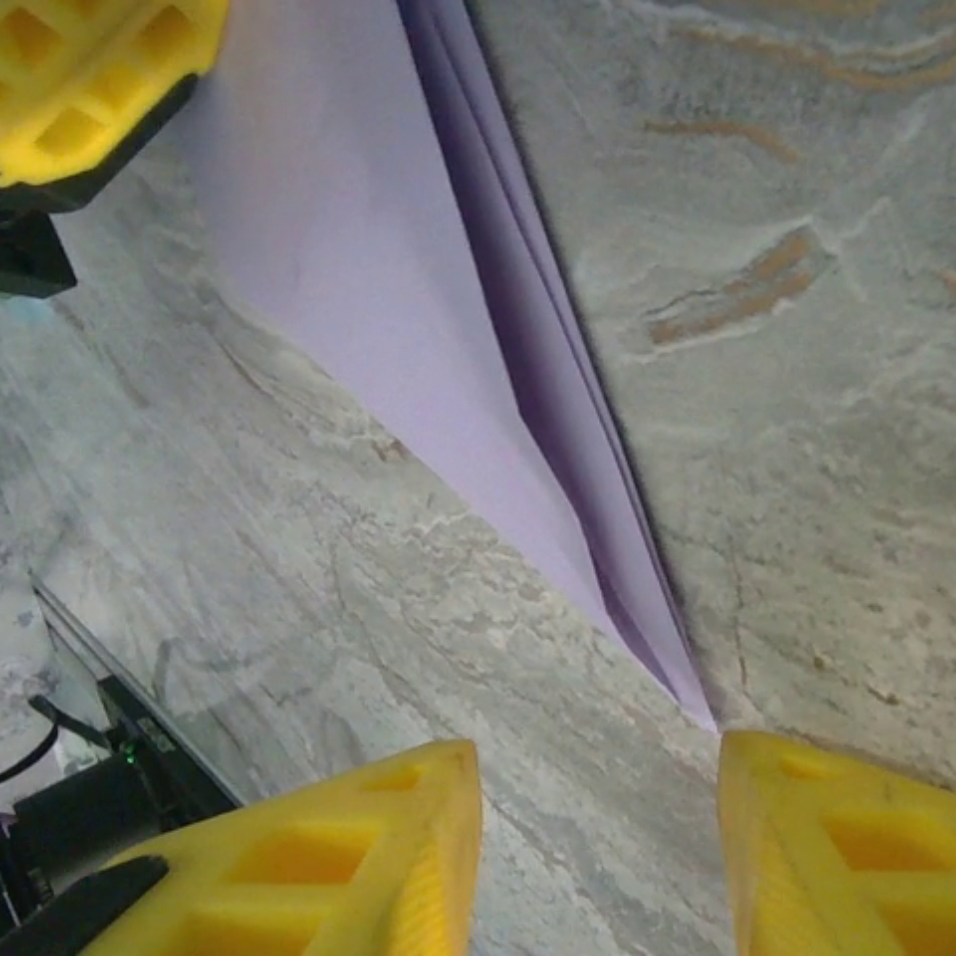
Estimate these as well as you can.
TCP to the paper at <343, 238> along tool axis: 6.8 centimeters.
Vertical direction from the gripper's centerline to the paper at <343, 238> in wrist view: Up.
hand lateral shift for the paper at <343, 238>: 4.3 centimeters to the left.
